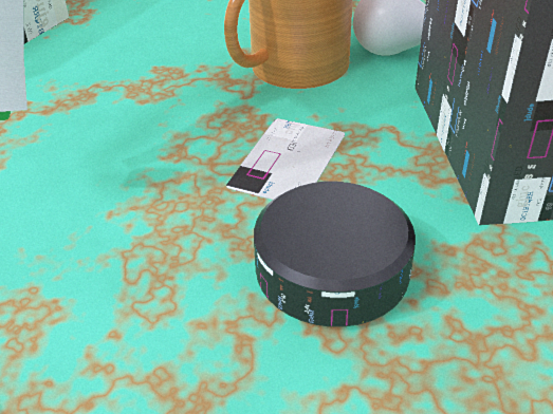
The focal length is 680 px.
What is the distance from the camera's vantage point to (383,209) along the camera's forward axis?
0.373 m

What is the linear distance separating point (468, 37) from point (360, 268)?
161mm

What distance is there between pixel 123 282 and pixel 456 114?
9.10 inches

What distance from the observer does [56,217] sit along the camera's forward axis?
0.427m

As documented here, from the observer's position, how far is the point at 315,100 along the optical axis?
0.523 metres

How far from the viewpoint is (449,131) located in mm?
454

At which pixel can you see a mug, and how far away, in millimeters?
(295, 16), 497 millimeters

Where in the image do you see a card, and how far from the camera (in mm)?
[286, 158], 467 mm

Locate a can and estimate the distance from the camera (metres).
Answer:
[333,253], 0.348 metres

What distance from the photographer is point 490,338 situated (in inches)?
13.81

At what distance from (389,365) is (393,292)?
0.037 meters

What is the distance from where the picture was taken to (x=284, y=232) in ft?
1.183

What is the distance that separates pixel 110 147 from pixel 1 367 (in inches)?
7.60

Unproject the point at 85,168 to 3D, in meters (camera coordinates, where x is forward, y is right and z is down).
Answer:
(0.465, -0.134, -0.027)

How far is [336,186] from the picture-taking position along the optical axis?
38.9 centimetres

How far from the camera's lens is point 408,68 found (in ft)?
1.823

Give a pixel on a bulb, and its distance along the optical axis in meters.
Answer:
(388, 20), 0.534 meters

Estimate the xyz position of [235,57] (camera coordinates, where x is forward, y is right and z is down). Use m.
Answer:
(0.505, -0.031, -0.112)
